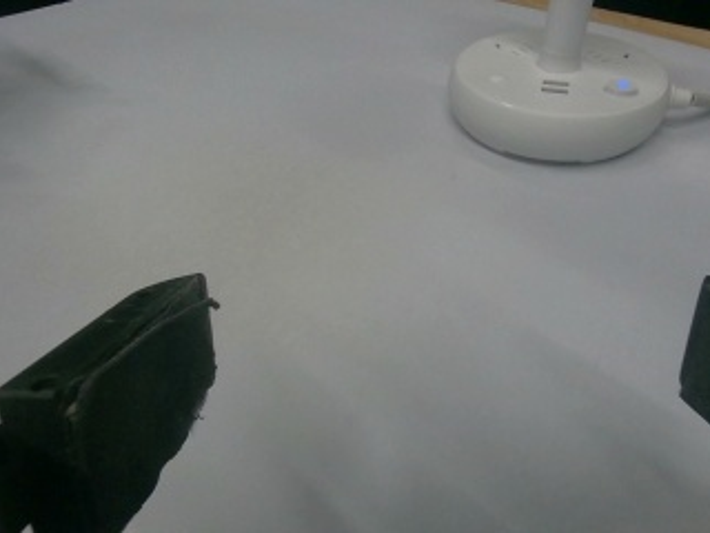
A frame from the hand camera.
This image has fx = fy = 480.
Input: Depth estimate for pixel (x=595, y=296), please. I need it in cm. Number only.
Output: 18.0
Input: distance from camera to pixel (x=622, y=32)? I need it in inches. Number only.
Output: 14.3
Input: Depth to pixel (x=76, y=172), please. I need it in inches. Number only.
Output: 10.8
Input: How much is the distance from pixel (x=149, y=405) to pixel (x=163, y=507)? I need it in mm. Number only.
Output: 94
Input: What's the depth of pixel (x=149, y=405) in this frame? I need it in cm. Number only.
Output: 7.0
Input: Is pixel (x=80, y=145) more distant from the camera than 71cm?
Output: No.
